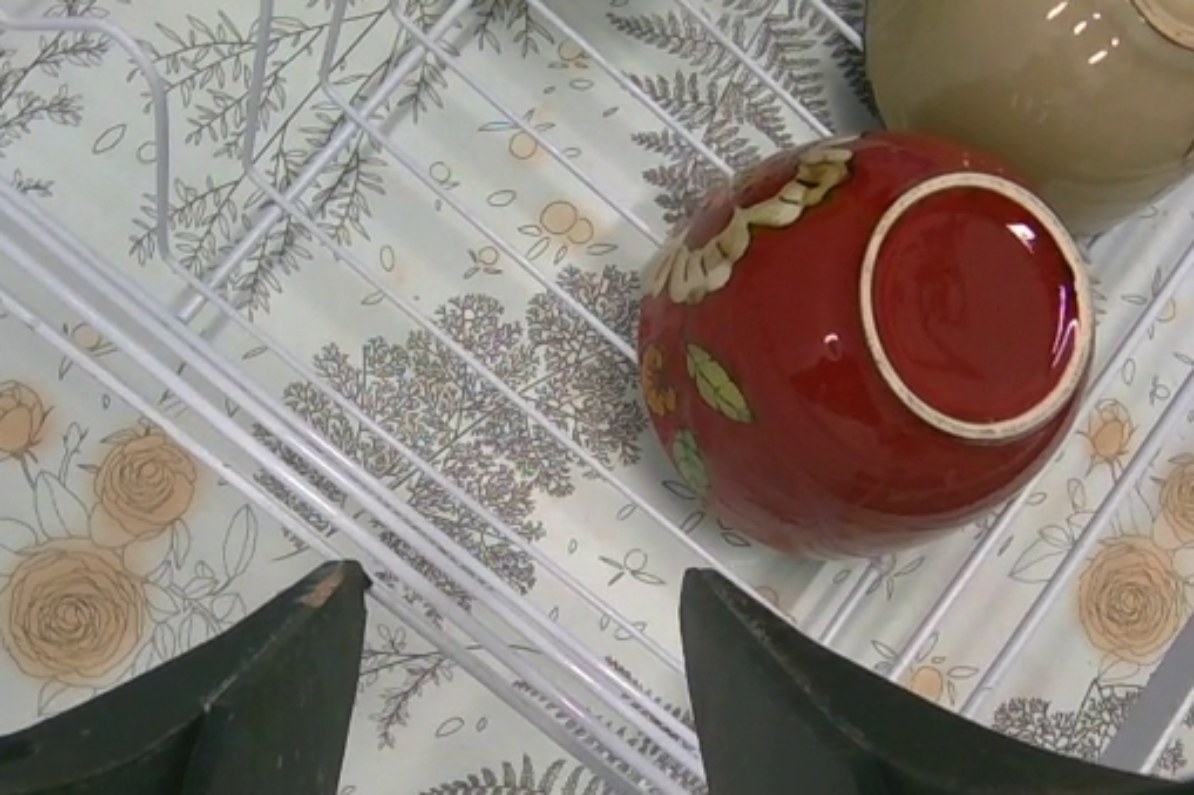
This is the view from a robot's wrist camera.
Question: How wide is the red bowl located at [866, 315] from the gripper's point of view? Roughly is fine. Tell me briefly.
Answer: I'd put it at 103 mm.

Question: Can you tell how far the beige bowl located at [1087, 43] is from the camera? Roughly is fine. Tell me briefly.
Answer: The beige bowl located at [1087, 43] sits about 222 mm away.

